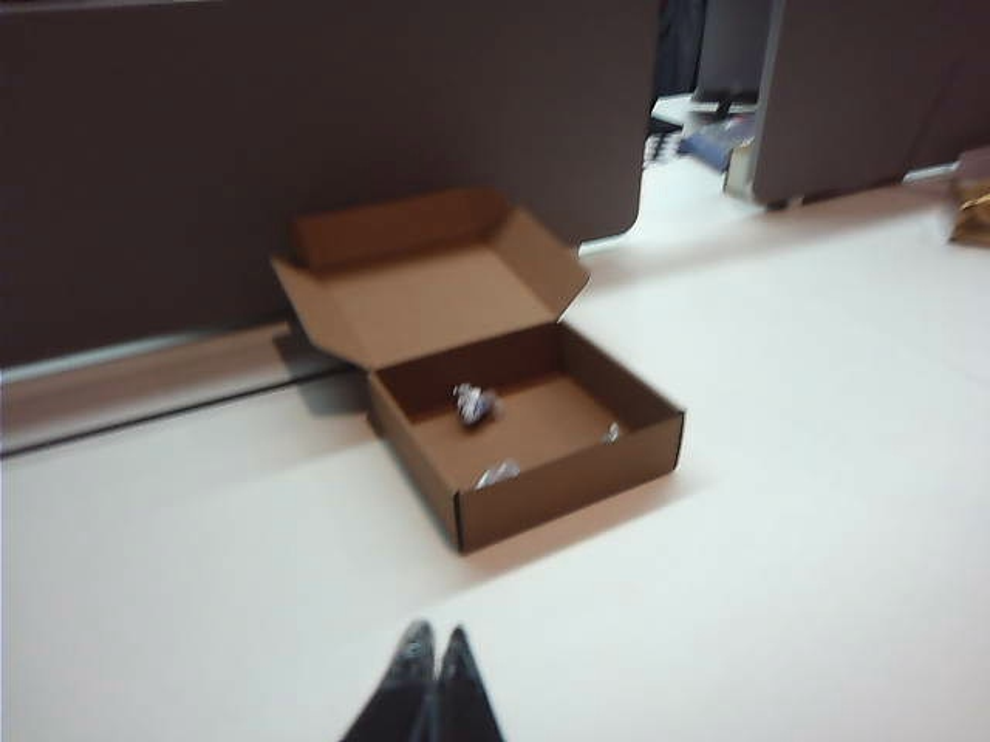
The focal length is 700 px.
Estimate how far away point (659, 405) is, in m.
0.59
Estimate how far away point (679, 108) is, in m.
1.64
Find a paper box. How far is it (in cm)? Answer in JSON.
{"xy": [444, 289], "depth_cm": 73.4}
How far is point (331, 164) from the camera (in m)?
0.75
